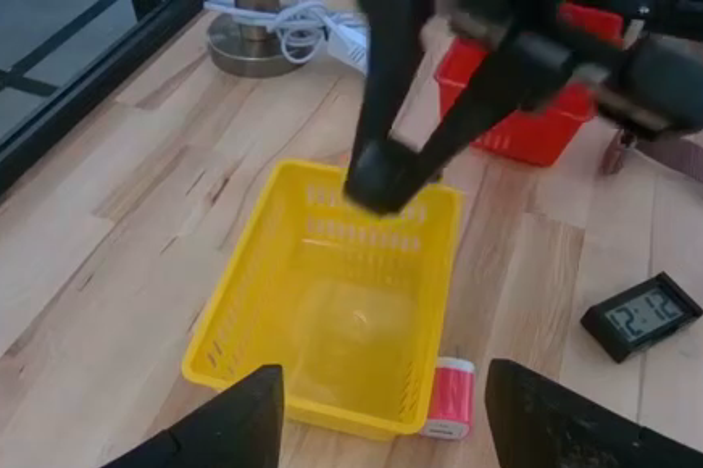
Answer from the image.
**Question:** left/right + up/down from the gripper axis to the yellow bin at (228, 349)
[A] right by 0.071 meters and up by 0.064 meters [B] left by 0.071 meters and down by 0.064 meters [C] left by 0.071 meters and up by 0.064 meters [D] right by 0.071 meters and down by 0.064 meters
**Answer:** [B]

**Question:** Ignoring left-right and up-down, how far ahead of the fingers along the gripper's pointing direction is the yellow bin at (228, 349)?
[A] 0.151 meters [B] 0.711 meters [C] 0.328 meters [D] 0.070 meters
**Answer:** [A]

